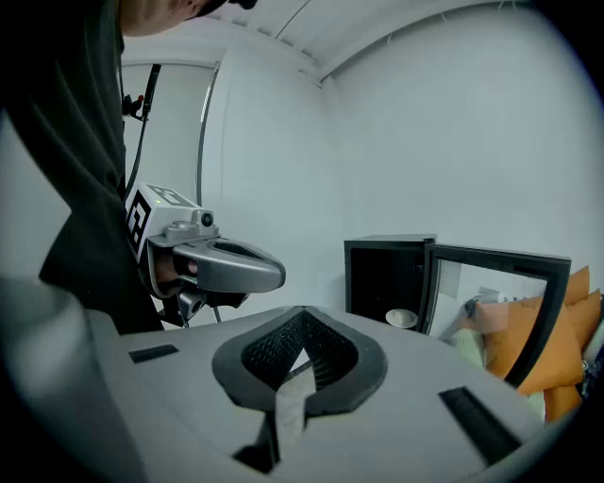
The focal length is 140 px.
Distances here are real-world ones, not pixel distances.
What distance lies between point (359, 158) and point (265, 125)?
30.32 inches

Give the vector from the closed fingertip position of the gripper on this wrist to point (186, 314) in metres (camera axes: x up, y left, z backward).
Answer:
(-0.034, 0.126, -0.017)

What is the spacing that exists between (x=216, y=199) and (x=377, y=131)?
1246mm

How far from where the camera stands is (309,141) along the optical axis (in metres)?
0.987

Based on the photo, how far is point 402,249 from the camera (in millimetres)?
472

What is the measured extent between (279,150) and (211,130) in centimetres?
42.4

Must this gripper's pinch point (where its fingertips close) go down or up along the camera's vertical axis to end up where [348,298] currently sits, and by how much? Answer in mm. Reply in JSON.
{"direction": "down", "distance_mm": 256}

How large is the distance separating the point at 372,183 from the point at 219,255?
118.3 cm

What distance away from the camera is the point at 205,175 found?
579mm

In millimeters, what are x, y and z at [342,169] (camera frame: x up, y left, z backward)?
(616, -347, -1172)

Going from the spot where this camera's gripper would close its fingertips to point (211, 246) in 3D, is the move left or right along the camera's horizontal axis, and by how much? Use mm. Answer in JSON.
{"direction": "left", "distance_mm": 82}

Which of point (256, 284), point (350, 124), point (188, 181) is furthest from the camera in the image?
point (350, 124)

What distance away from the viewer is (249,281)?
111 millimetres

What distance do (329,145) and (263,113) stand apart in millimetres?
625

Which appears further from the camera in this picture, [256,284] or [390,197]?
[390,197]

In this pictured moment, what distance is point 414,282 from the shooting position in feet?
2.146

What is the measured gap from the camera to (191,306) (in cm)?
12.6

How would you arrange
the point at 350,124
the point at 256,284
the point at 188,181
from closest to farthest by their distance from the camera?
the point at 256,284 < the point at 188,181 < the point at 350,124

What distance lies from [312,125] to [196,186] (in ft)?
3.337

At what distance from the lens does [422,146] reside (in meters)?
0.698

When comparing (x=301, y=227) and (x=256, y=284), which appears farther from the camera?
(x=301, y=227)

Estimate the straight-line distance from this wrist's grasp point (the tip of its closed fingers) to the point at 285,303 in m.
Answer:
0.824

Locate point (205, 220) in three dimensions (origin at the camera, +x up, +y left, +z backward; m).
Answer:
(0.021, 0.111, -0.143)

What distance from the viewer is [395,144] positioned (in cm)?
82.9

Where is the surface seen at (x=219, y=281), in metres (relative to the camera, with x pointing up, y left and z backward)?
(-0.036, 0.070, -0.106)

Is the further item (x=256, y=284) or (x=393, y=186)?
(x=393, y=186)

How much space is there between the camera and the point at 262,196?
769mm
